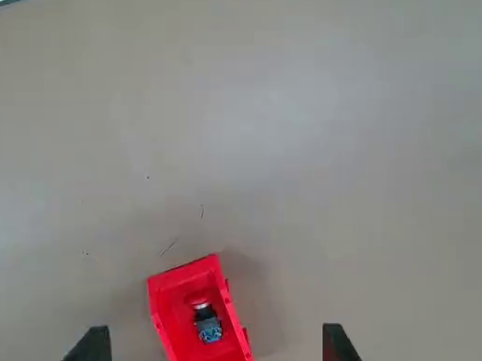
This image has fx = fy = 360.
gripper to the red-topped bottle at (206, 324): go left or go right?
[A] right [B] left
[B] left

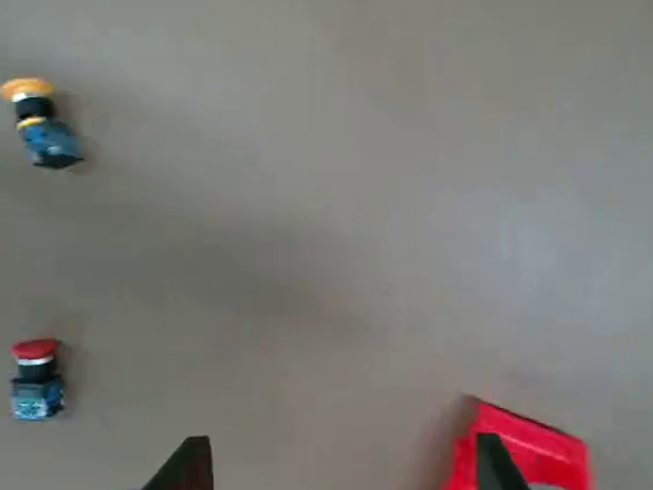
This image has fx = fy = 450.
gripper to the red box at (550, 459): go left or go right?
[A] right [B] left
[A] right

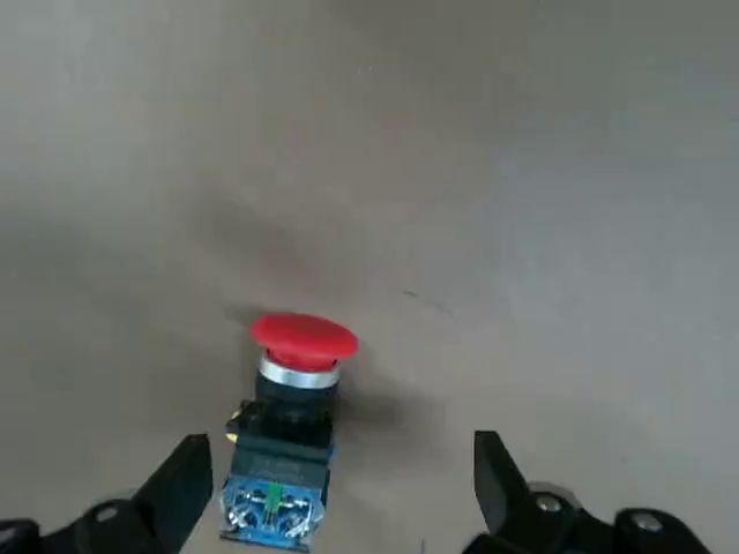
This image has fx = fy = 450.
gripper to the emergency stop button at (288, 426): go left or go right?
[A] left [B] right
[A] left

